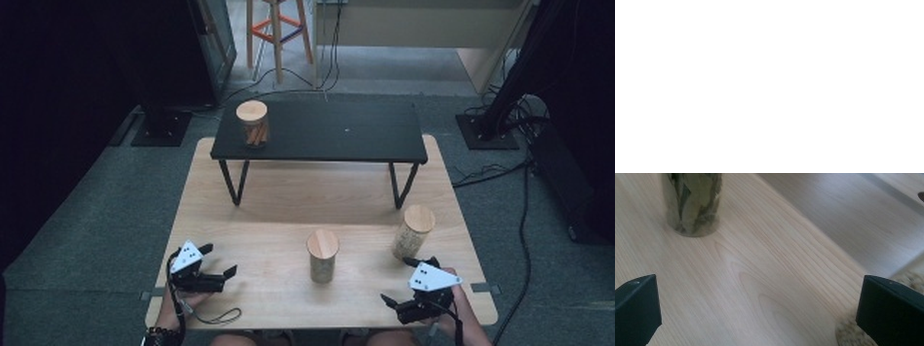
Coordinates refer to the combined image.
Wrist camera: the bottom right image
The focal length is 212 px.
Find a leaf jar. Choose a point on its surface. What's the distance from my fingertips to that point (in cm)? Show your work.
Where the fingertips would meet: at (757, 285), depth: about 11.2 cm
Leaf jar: at (692, 192), depth: about 20.4 cm
Forward = object depth - fingertip depth = 20.4 - 11.2 = 9.2 cm
Right of the fingertips: about -5.5 cm
Down from the fingertips: about -8.3 cm
Straight-line distance = sqrt(forward^2 + right^2 + down^2) = sqrt(9.2^2 + (-5.5)^2 + (-8.3)^2) = 13.6 cm
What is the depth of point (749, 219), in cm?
27.1
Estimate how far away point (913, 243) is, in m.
0.290
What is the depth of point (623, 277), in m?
0.197
